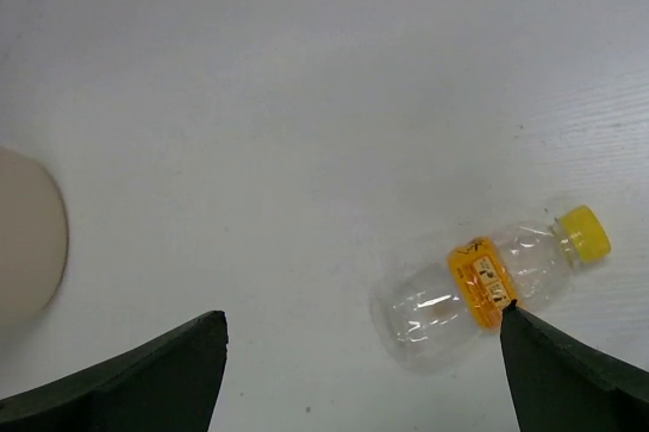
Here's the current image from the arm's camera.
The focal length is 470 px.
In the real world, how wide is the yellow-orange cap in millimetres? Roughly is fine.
18 millimetres
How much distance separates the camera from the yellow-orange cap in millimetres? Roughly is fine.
266 millimetres
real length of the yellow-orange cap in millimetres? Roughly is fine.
32 millimetres
